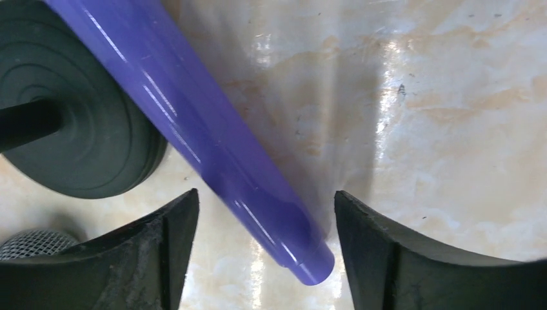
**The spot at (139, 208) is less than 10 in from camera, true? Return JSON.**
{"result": true}

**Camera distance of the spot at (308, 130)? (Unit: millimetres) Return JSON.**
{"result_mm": 144}

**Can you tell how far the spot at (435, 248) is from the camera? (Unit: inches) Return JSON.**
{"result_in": 2.9}

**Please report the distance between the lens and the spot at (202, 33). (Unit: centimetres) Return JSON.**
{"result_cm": 13.3}

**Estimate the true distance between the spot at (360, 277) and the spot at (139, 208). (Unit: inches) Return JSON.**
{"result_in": 5.7}

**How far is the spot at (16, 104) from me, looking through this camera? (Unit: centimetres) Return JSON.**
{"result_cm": 14.0}

